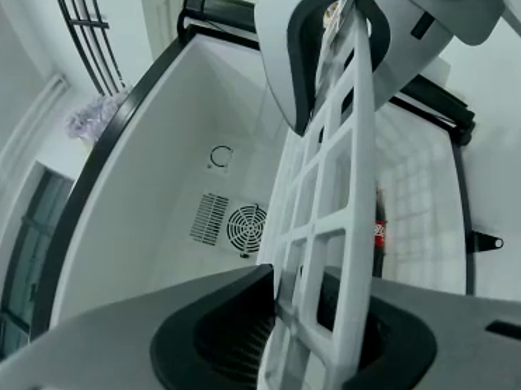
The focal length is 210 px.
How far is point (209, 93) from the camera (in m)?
0.326
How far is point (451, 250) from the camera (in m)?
0.234
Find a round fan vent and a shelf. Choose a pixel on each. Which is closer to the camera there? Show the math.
Round fan vent: pixel (240, 226), depth ≈ 35.8 cm
Shelf: pixel (327, 218), depth ≈ 7.7 cm
Comparison: 7.7 < 35.8
Answer: shelf
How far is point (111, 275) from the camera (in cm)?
17.5
